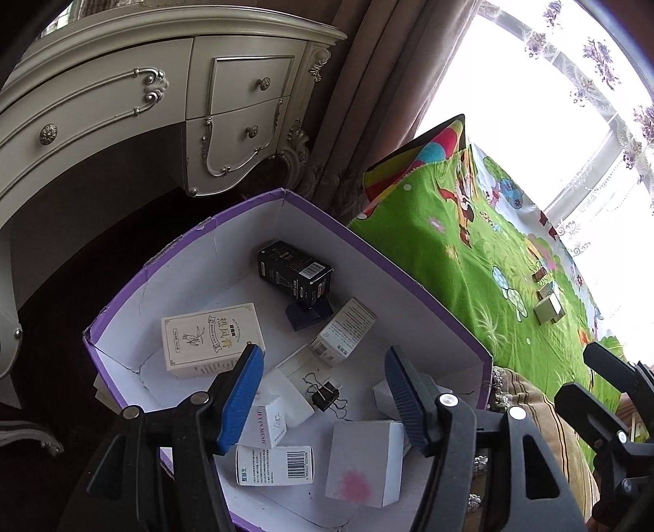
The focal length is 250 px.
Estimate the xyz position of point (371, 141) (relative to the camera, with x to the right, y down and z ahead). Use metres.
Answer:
(0.134, -0.387, 0.604)

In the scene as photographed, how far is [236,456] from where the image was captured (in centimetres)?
17.4

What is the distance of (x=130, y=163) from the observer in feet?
1.960

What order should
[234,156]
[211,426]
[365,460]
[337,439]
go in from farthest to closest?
[234,156]
[337,439]
[365,460]
[211,426]

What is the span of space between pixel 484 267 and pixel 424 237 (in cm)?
13.6

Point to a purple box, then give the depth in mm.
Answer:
(368, 250), 245 mm

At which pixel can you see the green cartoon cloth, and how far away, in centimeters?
[450, 246], 26.2 centimeters

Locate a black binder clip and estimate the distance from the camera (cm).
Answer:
(327, 395), 24.1 cm

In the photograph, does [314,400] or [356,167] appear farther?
[356,167]

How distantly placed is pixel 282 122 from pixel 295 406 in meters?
0.601

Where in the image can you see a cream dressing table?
(123, 94)

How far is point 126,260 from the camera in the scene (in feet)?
2.403

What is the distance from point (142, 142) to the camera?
575 mm

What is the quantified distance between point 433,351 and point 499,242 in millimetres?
290

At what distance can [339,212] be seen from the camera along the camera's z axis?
0.779 meters

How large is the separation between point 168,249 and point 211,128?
30.6 centimetres

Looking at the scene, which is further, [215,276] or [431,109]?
[431,109]

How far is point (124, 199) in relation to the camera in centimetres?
67.4

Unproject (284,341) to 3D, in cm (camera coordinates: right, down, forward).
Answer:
(-4.4, 6.8, 28.4)

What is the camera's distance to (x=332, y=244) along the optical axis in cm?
26.5

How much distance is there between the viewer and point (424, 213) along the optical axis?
0.265 m
